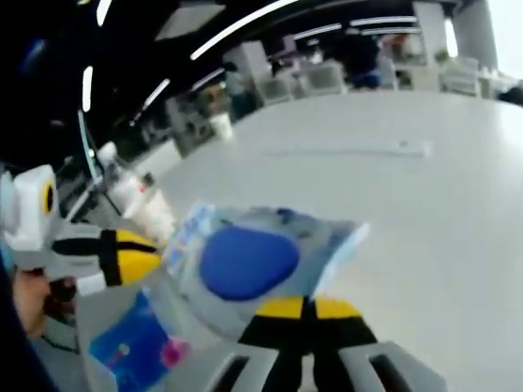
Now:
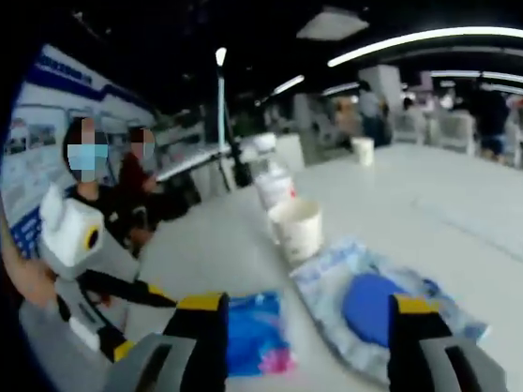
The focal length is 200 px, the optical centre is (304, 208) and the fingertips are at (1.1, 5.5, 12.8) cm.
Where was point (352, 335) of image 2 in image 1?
[216, 298]
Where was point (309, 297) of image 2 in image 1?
[175, 276]
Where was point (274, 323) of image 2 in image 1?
[152, 316]
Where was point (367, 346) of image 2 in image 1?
[231, 304]
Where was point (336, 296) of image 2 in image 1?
[196, 265]
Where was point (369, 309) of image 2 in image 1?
[225, 265]
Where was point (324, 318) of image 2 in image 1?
[188, 291]
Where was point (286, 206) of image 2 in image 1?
[138, 203]
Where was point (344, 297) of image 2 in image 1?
[200, 263]
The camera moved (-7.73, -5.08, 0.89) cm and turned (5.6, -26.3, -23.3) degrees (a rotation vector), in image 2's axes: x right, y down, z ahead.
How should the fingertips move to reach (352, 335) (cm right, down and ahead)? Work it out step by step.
Same point in image 1: (216, 298)
Lens distortion: too large to triangulate
Depth by eye: about 15.6 cm
Right of the camera: about 4.5 cm
Down from the camera: about 11.9 cm
Offset = (right, down, depth) - fingertips = (4.5, 11.9, 15.6) - (1.1, 5.5, 12.8) = (3.4, 6.4, 2.8) cm
Is that point where the fingertips would close? no
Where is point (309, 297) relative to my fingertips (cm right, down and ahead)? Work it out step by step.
Same point in image 1: (175, 276)
Lens distortion: too large to triangulate
Depth by eye: about 20.6 cm
Right of the camera: about 0.5 cm
Down from the camera: about 9.9 cm
Offset = (right, down, depth) - fingertips = (0.5, 9.9, 20.6) - (1.1, 5.5, 12.8) = (-0.6, 4.4, 7.8) cm
Is that point where the fingertips would close? no
